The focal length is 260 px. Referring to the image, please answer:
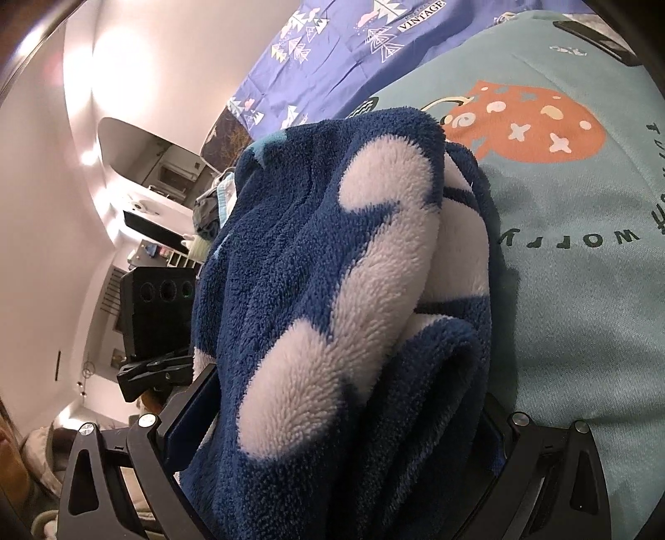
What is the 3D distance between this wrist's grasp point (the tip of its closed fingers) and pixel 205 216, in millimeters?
1394

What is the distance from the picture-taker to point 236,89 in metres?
1.060

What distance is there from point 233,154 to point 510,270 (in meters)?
1.574

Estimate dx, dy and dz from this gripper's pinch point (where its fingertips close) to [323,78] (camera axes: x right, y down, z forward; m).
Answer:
(-0.041, -0.767, 0.528)

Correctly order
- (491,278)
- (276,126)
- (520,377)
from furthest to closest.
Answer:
(276,126) > (491,278) > (520,377)

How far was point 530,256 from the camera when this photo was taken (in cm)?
8.5

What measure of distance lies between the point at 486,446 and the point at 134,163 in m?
4.149

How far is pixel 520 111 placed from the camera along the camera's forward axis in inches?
4.22

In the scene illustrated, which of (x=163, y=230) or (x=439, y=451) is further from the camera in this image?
(x=163, y=230)

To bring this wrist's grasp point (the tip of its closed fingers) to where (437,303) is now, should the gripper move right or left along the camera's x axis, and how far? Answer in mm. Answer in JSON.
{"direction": "right", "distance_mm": 28}

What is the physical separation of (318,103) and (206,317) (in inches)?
33.33

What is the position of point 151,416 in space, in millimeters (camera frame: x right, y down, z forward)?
(-64, 44, 64)

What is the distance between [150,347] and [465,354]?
0.732ft

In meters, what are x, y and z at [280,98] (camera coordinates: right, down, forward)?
(-0.242, -0.860, 0.894)

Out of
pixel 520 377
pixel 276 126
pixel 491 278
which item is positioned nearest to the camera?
pixel 520 377

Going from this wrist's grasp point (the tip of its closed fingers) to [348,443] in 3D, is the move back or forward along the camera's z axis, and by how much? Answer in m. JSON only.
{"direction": "back", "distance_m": 0.075}

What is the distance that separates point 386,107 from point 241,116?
121.5 cm

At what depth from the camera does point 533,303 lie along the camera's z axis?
7.8 centimetres

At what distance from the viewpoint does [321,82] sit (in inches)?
26.28

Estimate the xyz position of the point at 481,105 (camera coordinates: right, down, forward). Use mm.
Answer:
(115, -145, 137)

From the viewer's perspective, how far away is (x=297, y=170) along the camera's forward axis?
99 millimetres

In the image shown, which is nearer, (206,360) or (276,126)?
(206,360)

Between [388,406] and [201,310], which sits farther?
[201,310]

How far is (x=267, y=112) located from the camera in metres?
0.991

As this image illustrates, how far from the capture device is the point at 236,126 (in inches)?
44.57

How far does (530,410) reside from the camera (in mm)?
63

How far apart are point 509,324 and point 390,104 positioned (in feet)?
1.023
